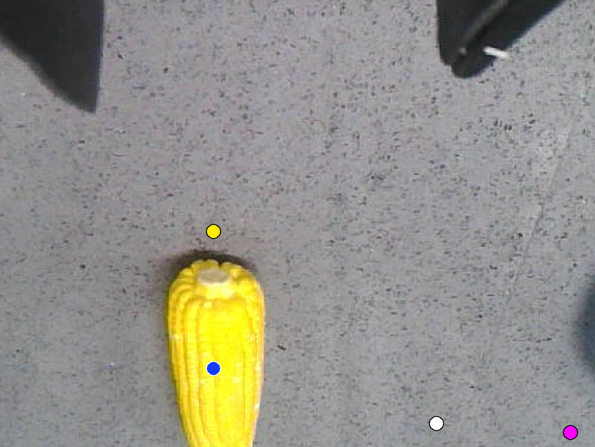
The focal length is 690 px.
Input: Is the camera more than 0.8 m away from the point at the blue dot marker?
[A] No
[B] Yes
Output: A
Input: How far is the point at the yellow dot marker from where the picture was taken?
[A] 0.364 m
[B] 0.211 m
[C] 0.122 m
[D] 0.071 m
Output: A
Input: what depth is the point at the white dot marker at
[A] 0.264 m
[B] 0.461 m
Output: B
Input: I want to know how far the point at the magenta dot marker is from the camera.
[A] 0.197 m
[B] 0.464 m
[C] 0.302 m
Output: B
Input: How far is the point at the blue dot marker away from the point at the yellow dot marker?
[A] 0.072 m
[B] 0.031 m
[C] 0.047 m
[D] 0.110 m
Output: A
